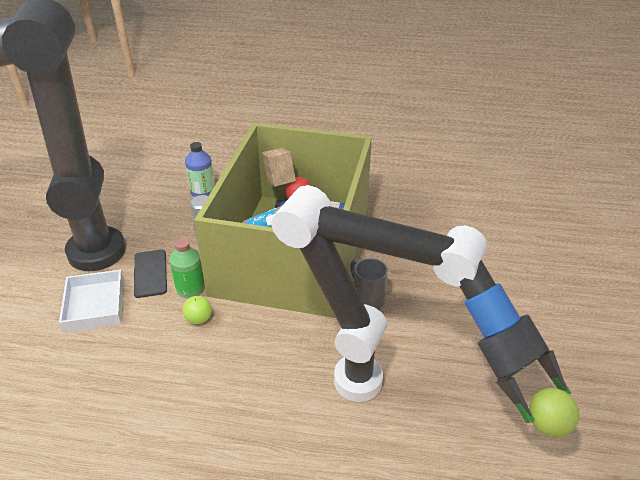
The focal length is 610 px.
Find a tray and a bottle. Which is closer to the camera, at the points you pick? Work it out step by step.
Tray: at (92, 301), depth ≈ 136.3 cm
Bottle: at (199, 171), depth ≈ 160.6 cm
Comparison: 136.3 < 160.6
Closer to the camera: tray
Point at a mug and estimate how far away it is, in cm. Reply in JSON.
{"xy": [370, 288], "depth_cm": 129.9}
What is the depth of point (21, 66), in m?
1.12
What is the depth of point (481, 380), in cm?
120.5
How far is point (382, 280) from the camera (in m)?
1.29
